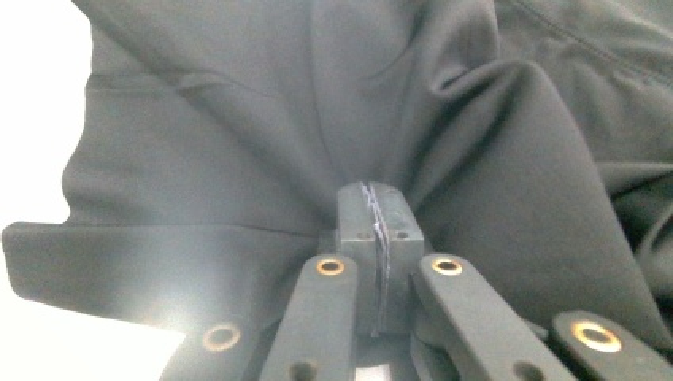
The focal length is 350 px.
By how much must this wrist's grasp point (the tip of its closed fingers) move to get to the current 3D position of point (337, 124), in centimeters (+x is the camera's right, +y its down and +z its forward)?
(-0.8, -2.8, 0.1)

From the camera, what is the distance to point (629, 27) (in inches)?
6.83

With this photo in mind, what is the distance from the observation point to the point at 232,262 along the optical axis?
0.301 ft

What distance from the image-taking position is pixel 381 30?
0.127 meters

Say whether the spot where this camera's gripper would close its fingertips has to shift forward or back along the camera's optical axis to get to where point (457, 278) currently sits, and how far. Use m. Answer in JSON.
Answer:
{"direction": "back", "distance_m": 0.047}

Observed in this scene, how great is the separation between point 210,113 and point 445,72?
0.082m

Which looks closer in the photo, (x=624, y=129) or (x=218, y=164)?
(x=218, y=164)

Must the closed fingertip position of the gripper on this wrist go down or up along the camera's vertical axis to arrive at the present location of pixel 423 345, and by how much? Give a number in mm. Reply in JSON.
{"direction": "down", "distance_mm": 25}

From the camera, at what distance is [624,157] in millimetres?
140

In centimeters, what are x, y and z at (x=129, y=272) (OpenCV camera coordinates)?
(-5.4, 2.2, 9.0)

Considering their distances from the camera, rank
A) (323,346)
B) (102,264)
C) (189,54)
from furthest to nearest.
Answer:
(189,54), (102,264), (323,346)

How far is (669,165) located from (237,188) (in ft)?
0.456

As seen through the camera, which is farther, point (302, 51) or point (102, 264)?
point (302, 51)

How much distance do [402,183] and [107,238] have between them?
0.084m

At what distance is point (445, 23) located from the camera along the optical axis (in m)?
0.126

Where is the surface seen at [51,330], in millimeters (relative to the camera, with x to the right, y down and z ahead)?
(-73, 36, 88)

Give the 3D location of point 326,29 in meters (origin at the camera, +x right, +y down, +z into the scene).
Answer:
(-0.004, -0.060, 0.128)

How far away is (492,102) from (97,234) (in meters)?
0.119

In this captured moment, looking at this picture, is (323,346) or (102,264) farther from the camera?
(102,264)

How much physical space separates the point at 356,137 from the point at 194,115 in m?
0.054

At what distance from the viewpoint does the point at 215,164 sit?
105 mm

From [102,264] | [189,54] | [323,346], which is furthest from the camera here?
[189,54]

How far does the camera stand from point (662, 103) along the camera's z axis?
0.152m

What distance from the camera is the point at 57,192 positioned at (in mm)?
100

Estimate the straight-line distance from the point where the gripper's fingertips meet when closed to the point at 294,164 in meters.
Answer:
0.027

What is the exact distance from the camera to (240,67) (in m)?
0.121

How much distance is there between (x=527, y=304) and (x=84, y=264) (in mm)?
116
